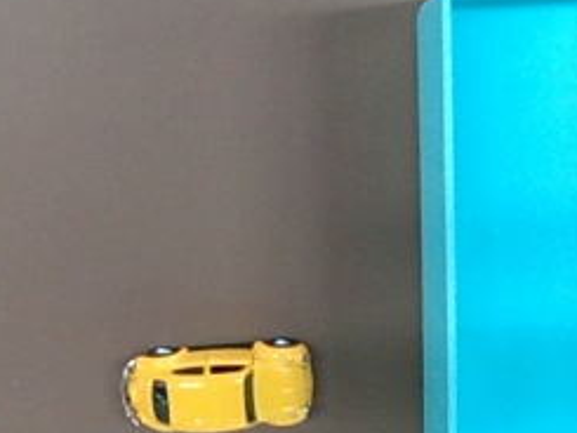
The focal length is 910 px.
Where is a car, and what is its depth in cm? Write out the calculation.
Pixel: (220, 389)
Edge pixels: (123, 397), (313, 380)
Size in the image = √((313 - 123)² + (397 - 380)²) = 191 px
Real size ≈ 10.9 cm
Distance = focal length × real size / size in the image = 910 × 10.9 / 191 = 51.9 cm
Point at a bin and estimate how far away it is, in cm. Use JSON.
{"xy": [436, 260], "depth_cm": 45.1}
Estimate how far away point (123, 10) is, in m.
0.507
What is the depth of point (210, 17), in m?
0.505
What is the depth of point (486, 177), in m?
0.510
